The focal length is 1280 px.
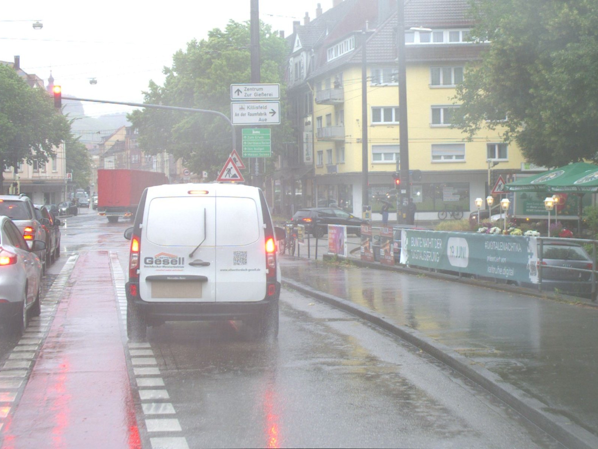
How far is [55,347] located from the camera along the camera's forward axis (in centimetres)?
1388

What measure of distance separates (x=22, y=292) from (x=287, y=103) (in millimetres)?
31403

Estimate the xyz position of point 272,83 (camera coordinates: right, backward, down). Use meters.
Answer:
(-0.96, -45.58, -4.99)

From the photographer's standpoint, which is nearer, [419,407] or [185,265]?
[419,407]

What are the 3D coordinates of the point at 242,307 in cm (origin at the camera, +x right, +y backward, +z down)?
(-61, -1383, 88)

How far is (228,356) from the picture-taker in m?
13.8

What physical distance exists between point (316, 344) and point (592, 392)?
15.5ft

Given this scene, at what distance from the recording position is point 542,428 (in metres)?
8.74

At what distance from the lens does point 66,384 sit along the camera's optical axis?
11.0m

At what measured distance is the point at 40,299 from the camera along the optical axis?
14761 millimetres

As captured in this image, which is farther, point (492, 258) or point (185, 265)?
point (492, 258)

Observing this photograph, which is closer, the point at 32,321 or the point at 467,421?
the point at 467,421

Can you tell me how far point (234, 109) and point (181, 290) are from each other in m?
32.2

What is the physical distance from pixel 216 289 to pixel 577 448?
6469mm

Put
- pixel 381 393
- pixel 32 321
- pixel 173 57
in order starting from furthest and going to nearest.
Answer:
pixel 173 57
pixel 32 321
pixel 381 393

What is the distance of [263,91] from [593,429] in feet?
125

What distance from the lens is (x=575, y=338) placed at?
13.2 meters

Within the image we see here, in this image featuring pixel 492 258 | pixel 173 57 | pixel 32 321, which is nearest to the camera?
pixel 32 321

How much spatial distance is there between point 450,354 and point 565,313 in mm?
4096

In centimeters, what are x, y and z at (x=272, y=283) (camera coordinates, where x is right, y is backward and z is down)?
(-29, -1390, 63)

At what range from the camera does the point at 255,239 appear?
45.6ft

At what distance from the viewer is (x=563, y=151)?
50594 millimetres

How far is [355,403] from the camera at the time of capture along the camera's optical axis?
9.99 meters
